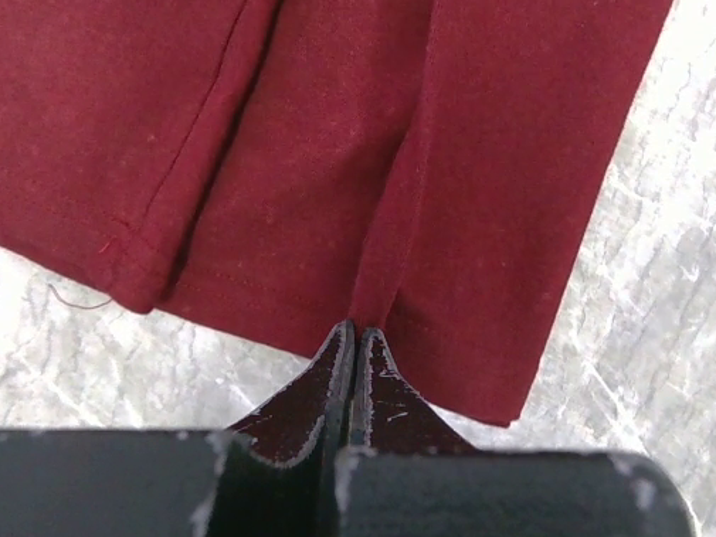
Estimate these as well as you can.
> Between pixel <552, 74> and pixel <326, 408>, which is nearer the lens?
pixel <326, 408>
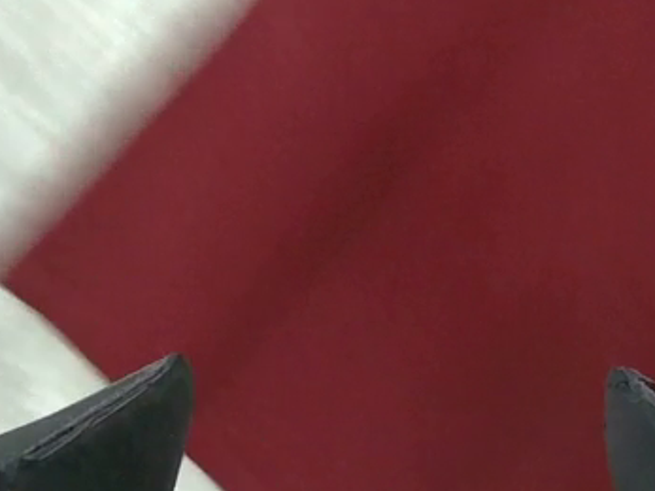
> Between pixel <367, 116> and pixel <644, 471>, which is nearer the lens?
pixel <644, 471>
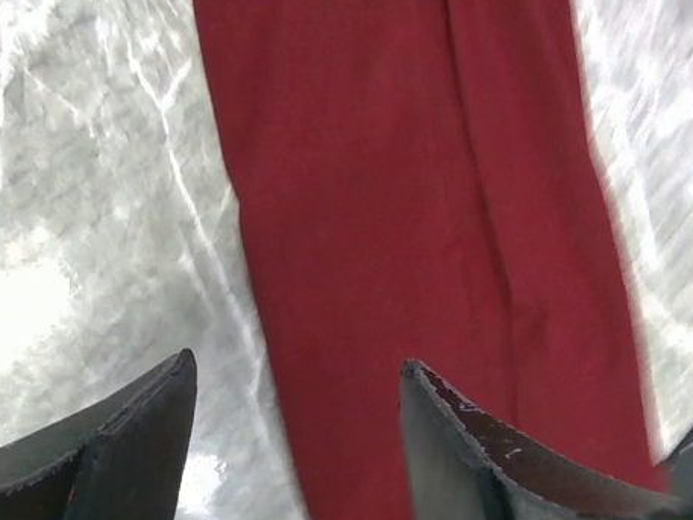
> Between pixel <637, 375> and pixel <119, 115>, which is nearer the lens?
pixel <119, 115>
